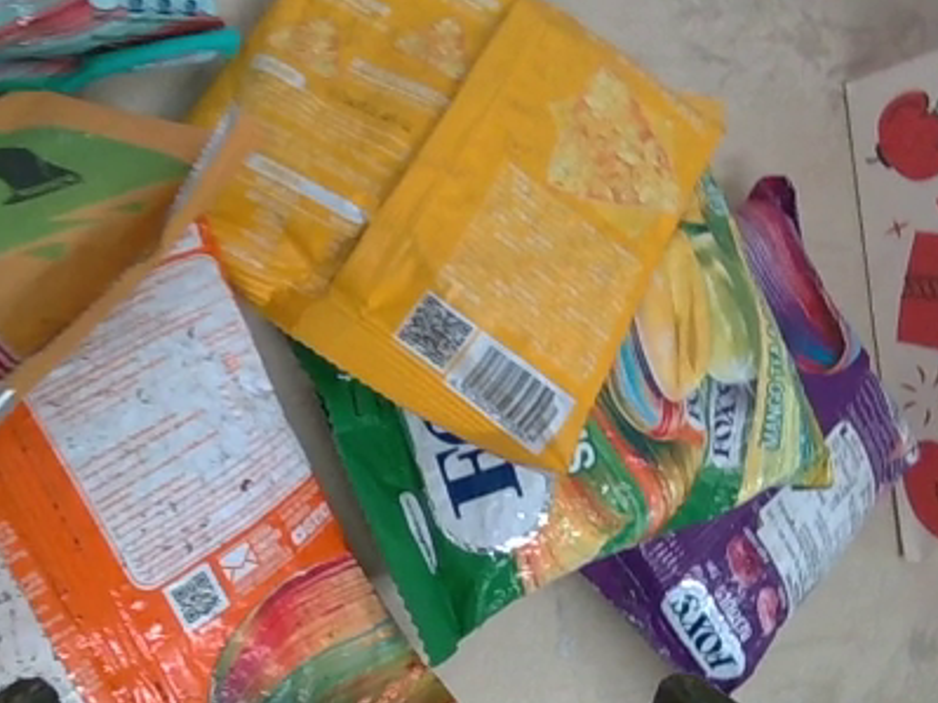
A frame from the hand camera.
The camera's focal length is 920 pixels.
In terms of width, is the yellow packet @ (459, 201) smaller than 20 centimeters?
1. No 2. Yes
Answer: 2
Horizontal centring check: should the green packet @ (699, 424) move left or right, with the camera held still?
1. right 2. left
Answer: 2
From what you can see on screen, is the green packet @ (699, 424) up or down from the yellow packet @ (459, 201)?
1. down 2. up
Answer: 1
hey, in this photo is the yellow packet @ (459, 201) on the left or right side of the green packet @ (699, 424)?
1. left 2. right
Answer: 1
